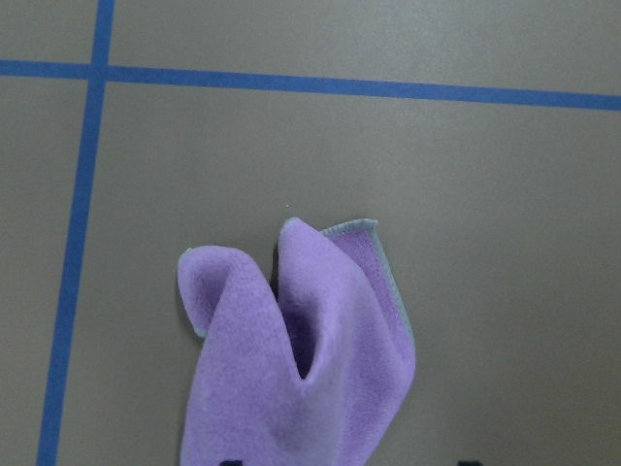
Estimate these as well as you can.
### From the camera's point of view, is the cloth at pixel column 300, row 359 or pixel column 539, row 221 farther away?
pixel column 539, row 221

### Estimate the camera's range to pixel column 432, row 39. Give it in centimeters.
28.4 centimeters

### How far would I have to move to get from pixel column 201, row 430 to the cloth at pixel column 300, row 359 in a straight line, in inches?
2.2 inches

